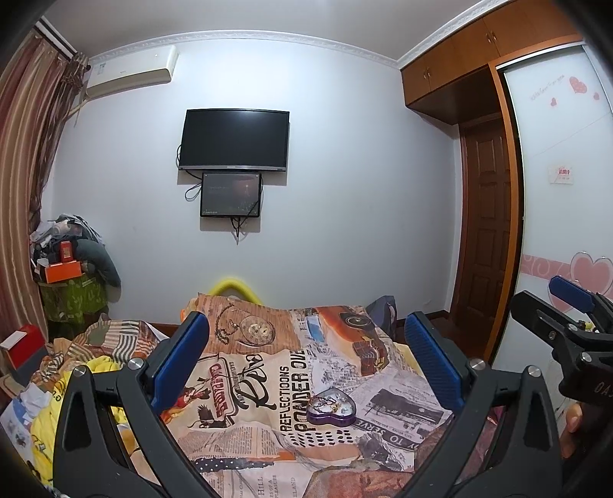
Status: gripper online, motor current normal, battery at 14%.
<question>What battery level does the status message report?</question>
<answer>The battery level is 14%.</answer>
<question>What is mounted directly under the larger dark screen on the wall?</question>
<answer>A smaller dark screen is mounted directly under the larger one.</answer>
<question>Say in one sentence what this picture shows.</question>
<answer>A bedroom with a newspaper-print bedspread on the bed, seen from behind black gripper fingers with blue pads.</answer>
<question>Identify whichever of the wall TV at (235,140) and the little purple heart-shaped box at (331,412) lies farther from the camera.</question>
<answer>the wall TV</answer>
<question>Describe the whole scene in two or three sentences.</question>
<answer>A bed with a newspaper-print cover fills the lower part of the view, with a purple heart-shaped box lying on it. Two dark screens and an air conditioner hang on the pale wall behind, with striped curtains and a pile of clothes on the left. On the right are a dark wooden door, brown overhead cupboards and a white panel decorated with pink hearts.</answer>
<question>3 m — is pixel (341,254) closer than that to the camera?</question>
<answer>yes</answer>
